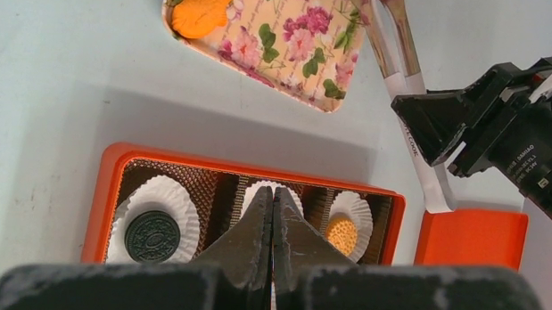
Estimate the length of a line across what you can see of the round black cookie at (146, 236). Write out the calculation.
True size ≈ 4.5 cm
Endpoints: (125, 236), (179, 236)
Size in the image = 179 − 125 = 54 px
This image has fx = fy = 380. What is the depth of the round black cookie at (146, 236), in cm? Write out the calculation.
Distance from the camera = focal length × true size / size in the image = 380 × 4.5 / 54 = 31.7 cm
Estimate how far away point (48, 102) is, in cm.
28.2
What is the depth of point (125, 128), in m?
0.32
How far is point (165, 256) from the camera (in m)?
0.33
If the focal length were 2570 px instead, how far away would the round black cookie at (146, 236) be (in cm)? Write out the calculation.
Distance from the camera = focal length × true size / size in the image = 2570 × 4.5 / 54 = 214.2 cm
